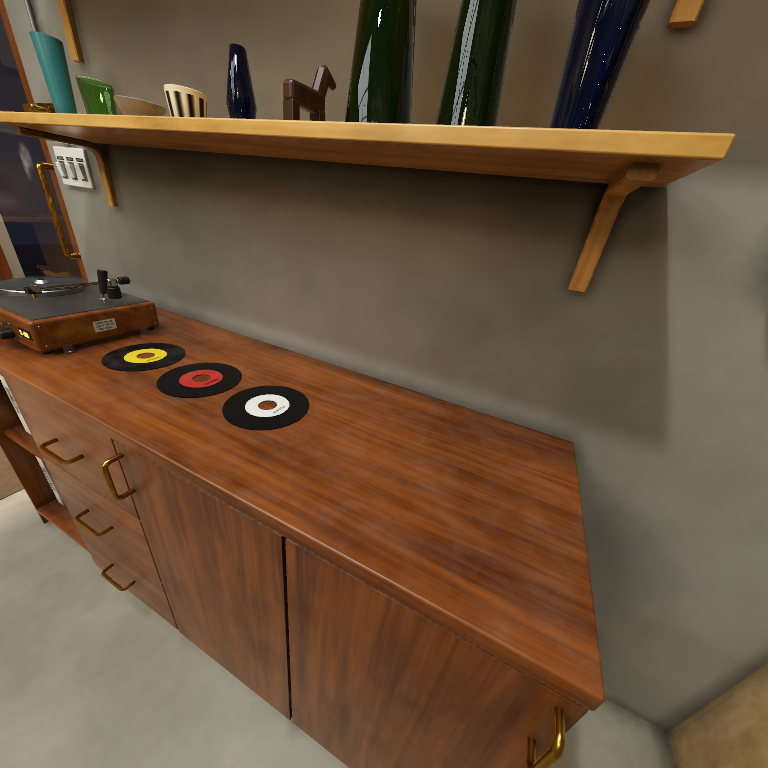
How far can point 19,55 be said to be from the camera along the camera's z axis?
101.9 centimetres

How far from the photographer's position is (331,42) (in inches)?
24.17

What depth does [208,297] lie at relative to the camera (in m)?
1.027

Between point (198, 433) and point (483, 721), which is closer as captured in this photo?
point (483, 721)

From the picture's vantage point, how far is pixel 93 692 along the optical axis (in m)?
0.838

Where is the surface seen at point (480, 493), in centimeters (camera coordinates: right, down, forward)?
(16.2, 18.3, 53.4)

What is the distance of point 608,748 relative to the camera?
86.1 cm

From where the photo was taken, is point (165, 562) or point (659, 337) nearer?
point (659, 337)

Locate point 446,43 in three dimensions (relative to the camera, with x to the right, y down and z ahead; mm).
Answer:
(106, -579, 543)

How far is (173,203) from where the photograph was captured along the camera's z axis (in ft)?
3.081

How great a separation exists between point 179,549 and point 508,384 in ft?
2.560

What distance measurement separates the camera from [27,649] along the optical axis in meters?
0.897

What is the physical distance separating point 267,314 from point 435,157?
63.6cm

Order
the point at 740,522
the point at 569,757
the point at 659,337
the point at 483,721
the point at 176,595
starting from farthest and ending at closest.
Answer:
the point at 569,757 > the point at 176,595 > the point at 740,522 > the point at 659,337 > the point at 483,721

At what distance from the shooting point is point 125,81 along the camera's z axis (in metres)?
0.849

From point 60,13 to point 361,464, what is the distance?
1397mm

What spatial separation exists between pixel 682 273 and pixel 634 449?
13.58 inches

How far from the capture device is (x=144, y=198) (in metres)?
0.982

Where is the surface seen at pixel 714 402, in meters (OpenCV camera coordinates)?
(0.593, 0.033, 0.573)

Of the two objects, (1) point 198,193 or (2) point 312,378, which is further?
(1) point 198,193

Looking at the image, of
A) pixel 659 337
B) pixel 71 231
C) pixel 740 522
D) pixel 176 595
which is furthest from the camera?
pixel 71 231

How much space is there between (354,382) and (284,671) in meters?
0.637

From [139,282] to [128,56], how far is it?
2.038 feet
